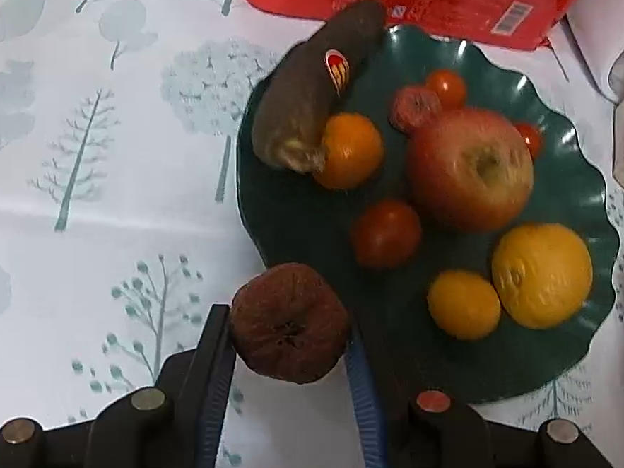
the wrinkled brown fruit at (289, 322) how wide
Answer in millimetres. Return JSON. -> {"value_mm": 29}
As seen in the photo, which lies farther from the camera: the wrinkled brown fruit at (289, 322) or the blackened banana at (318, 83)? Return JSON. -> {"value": "blackened banana"}
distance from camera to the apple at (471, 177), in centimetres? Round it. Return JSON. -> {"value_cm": 18}
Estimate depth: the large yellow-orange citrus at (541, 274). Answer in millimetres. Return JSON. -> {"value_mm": 177}
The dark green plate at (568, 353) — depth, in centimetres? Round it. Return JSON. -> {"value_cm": 18}
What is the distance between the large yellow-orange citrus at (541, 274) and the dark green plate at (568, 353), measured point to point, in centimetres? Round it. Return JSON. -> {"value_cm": 5}
